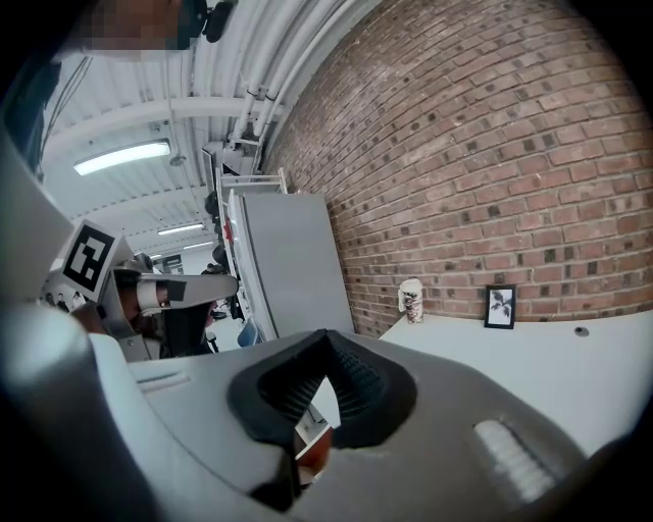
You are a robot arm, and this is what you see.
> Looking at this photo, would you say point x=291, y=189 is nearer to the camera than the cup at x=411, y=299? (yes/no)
no
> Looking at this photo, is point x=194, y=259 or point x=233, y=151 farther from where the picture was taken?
Point x=194, y=259 is further away.
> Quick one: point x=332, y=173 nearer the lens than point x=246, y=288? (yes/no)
no
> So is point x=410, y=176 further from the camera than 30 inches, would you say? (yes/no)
no
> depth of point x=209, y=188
The camera is 86.0 inches from point x=209, y=188.
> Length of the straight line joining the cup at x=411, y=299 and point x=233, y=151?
88.1 inches
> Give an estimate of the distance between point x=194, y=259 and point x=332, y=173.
Straight line: 208.8 inches.
